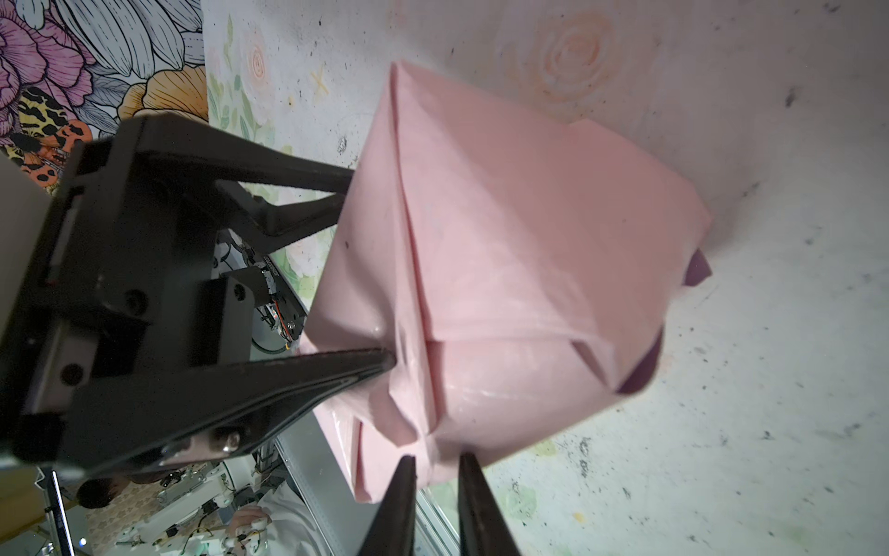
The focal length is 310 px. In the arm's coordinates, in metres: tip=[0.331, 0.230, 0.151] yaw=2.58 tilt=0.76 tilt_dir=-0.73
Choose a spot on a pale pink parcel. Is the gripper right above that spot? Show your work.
Pale pink parcel: pixel (505, 217)
Where the gripper would land: (436, 470)
Error right in the image ≈ 0.019 m
Error up in the image ≈ 0.073 m
Image right, in the arm's axes = (cos(yaw), sin(yaw)) = (cos(2.58), sin(2.58)) = (-0.846, 0.533)
Image up, in the arm's axes = (-sin(yaw), cos(yaw)) = (-0.533, -0.846)
Move = error right × image right + error up × image up = 0.019 × (-0.846, 0.533) + 0.073 × (-0.533, -0.846) = (-0.055, -0.052) m
Target = tip + move = (0.331, 0.230) + (-0.055, -0.052) = (0.276, 0.178) m
Length of the move = √((-0.055)² + (-0.052)²) = 0.076 m
Lined up (within 0.02 m)? 0.076 ≥ 0.02, so no
